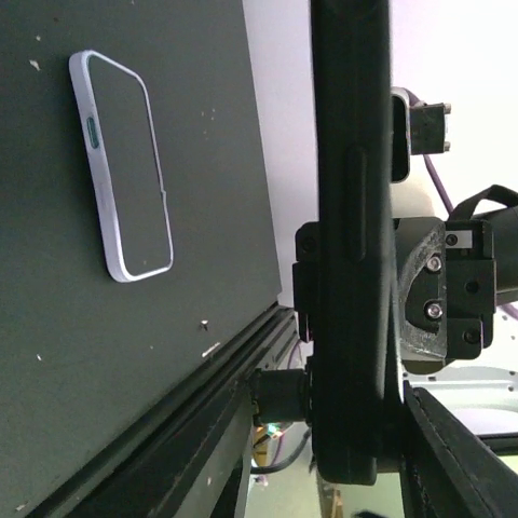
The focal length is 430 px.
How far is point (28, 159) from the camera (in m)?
0.22
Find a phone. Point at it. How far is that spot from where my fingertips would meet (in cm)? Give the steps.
Where the fingertips would meet: pixel (323, 409), depth ≈ 9.6 cm
Phone: pixel (111, 96), depth ≈ 28.3 cm
Forward = object depth − fingertip depth = 28.3 − 9.6 = 18.7 cm
Right of the fingertips ≈ -14.1 cm
Down from the fingertips ≈ -14.5 cm
Straight-line distance = √(forward² + right² + down²) = √(18.7² + (-14.1)² + (-14.5)²) = 27.5 cm
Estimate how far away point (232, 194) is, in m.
0.54
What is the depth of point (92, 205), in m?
0.27
